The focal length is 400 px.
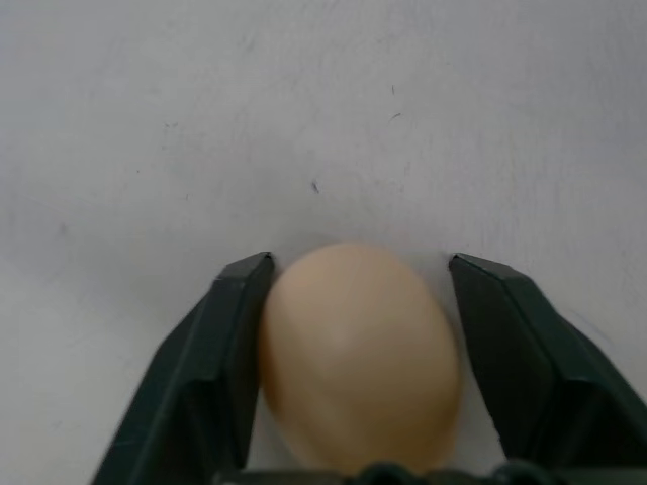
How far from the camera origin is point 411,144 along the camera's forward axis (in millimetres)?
115

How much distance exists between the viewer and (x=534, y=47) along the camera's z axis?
0.418 ft

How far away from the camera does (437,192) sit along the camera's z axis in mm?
111

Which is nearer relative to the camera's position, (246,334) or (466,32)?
(246,334)

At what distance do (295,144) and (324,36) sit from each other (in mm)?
40

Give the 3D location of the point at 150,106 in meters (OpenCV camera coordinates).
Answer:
(-0.051, -0.041, 0.117)

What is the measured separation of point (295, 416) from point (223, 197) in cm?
6.2

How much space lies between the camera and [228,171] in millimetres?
112

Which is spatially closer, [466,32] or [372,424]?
[372,424]

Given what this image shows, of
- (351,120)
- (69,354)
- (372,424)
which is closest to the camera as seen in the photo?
(372,424)

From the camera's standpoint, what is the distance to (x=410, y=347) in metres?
0.072

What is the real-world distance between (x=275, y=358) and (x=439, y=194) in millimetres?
65

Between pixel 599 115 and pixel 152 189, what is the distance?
0.445 feet

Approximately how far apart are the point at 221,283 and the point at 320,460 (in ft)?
0.123

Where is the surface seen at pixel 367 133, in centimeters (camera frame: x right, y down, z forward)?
(1.2, -3.2, 11.6)

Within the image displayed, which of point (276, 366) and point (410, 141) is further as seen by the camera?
point (410, 141)

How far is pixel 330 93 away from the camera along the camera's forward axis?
4.71 inches

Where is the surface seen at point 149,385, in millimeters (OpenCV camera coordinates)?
(-27, 22, 61)

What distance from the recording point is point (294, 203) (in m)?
0.109

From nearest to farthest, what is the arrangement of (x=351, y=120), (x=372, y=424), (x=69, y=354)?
(x=372, y=424) → (x=69, y=354) → (x=351, y=120)

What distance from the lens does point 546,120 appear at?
0.120 metres

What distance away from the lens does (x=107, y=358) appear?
0.315 ft

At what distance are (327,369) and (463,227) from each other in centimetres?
5.9
